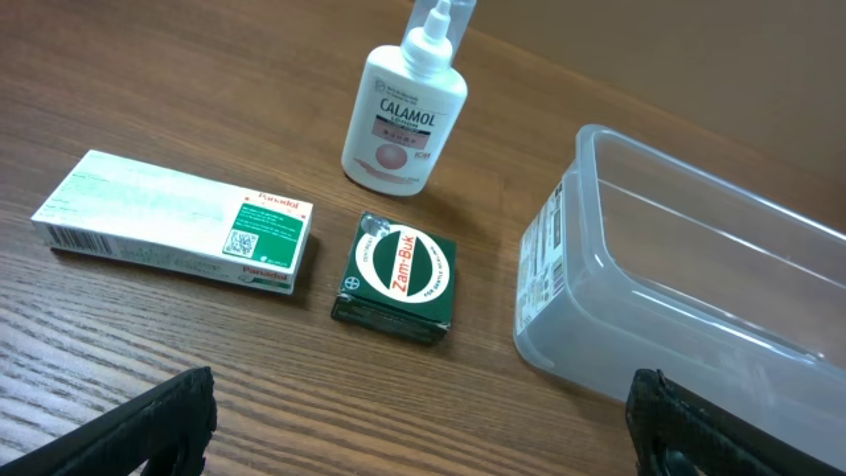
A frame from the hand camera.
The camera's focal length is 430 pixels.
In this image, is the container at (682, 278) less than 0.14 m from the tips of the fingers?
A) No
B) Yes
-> A
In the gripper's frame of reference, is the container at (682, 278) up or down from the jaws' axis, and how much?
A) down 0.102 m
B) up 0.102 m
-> A
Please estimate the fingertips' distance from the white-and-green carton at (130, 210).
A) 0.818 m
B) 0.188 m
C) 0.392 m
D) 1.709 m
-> B
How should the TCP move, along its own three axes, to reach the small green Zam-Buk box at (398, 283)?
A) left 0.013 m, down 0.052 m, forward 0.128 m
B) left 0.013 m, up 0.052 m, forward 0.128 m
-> A
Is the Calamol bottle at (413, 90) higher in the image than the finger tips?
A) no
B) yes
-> B
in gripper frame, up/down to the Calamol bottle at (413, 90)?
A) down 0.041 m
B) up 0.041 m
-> B
